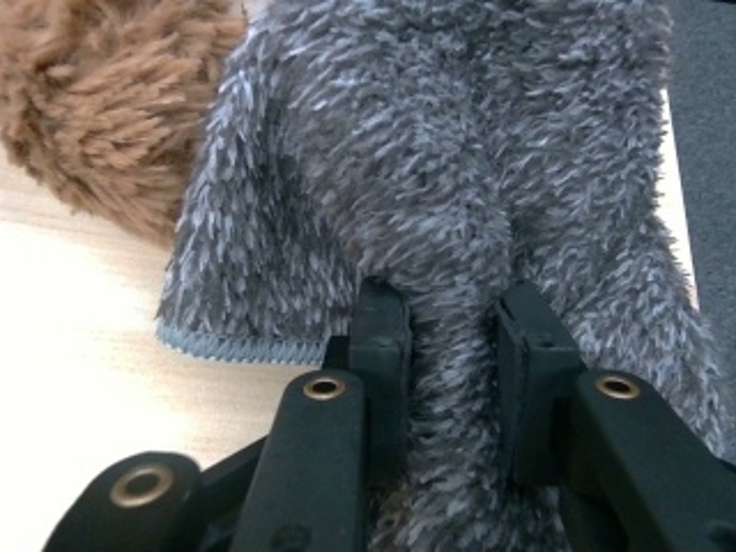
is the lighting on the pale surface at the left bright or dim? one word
Bright
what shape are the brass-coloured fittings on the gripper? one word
Round
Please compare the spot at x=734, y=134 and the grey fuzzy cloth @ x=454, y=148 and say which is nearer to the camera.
the grey fuzzy cloth @ x=454, y=148
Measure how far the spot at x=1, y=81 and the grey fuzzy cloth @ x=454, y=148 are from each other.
11.8cm
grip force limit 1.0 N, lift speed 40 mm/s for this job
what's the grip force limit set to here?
1.0 N
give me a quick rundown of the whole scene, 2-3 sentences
A black two-jaw gripper is holding a bunched part of a grey fuzzy cloth with a blue-grey stitched edge. The cloth lies over a pale wood-look surface, with something brown and furry at the upper left. A dark grey surface shows along the right side.
